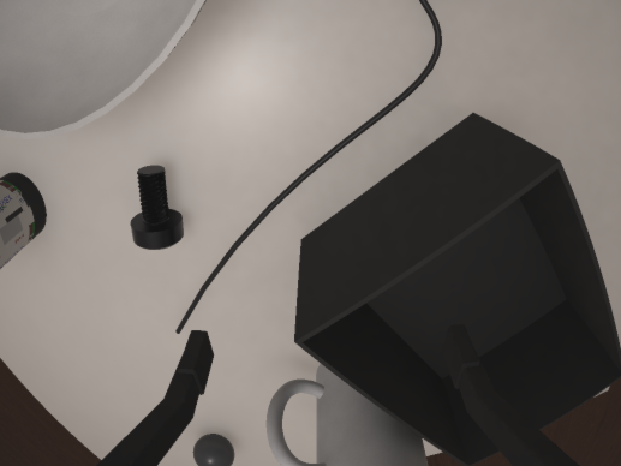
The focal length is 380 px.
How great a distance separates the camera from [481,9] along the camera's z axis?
16.0cm

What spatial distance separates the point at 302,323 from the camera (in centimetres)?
15.6

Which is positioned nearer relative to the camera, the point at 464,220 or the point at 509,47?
the point at 464,220

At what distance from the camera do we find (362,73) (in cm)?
18.1

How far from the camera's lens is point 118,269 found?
24.0 cm

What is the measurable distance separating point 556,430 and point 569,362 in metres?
2.043

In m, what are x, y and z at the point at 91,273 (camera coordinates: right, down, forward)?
(-0.156, 0.029, 0.242)

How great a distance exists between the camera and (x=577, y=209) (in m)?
0.120

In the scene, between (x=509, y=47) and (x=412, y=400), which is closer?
(x=509, y=47)

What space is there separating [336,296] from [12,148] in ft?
0.754

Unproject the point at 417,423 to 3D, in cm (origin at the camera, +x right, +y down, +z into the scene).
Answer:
(5.8, 10.6, 18.9)

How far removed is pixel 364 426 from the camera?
0.204 metres

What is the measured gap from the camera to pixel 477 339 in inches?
10.28

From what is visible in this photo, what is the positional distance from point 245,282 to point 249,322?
0.034 metres

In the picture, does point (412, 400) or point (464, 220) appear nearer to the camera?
point (464, 220)

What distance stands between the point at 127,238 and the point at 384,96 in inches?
6.98

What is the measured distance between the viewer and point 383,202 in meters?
0.185
